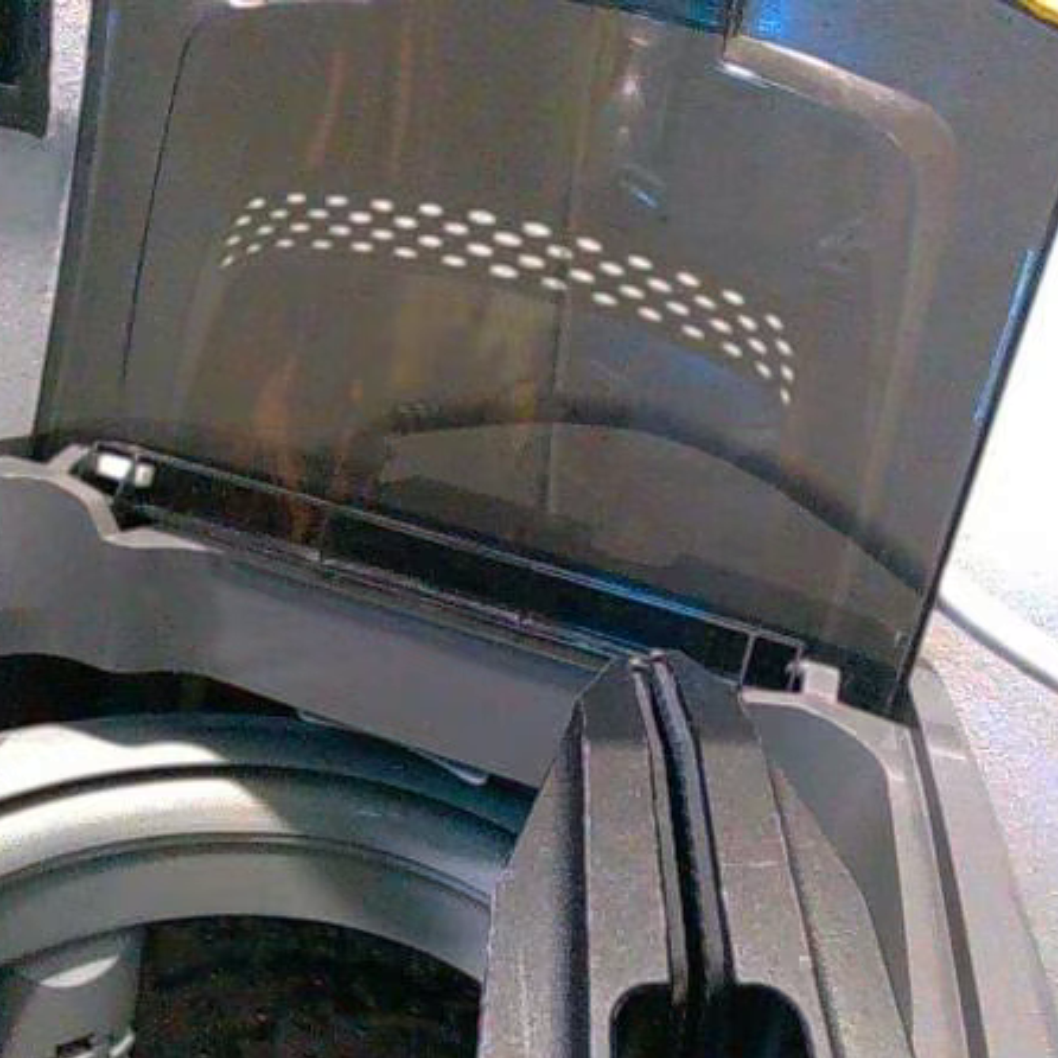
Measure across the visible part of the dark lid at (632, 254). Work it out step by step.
Real size ≈ 41.8 cm
Edge pixels: (90, 79), (1002, 374)
Apparent size = √((1002 - 90)² + (374 - 79)²) = 959 px
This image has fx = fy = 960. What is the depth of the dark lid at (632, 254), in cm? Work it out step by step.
Depth = focal length · real size / apparent size = 960 · 41.8 / 959 = 41.8 cm
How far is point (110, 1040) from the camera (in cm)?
49.8
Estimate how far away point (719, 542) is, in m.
0.410
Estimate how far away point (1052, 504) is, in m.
0.551
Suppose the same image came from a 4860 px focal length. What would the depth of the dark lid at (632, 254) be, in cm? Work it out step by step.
Depth = focal length · real size / apparent size = 4860 · 41.8 / 959 = 211.8 cm
